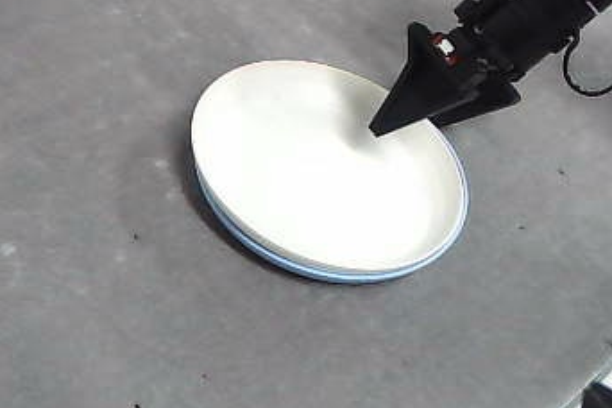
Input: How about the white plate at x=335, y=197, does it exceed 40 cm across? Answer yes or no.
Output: no
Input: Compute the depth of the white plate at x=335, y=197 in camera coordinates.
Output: Close to 57.7 cm.
